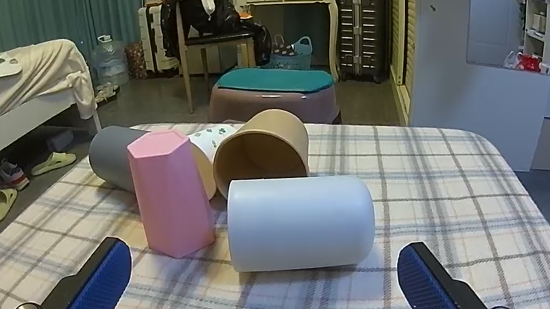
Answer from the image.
If the patterned white cup seen at [206, 143] were mistakenly moved to exactly where the grey cup seen at [110, 162] is, would it shift to the left or right?
A. left
B. right
=> A
In a pixel editor, which arrow, right or left, would you hold to drag a marker placed on the patterned white cup seen at [206, 143] over to the grey cup seen at [110, 162]?
A. right
B. left
=> B
Suppose the gripper picks items starting from the bottom of the frame and working up. Which of the patterned white cup seen at [206, 143] or the pink faceted cup seen at [170, 193] does it pick second?
A. the pink faceted cup
B. the patterned white cup
=> B
Setting something down next to the brown cup seen at [263, 149] but not between the pink faceted cup seen at [170, 193] and the brown cup seen at [263, 149], which side of the brown cup seen at [263, 149] should it go, right or left?
A. right
B. left
=> A
Scrolling through this picture from its lower end, which of the patterned white cup seen at [206, 143] or the pink faceted cup seen at [170, 193] do you come across first?
A. the patterned white cup
B. the pink faceted cup
=> B
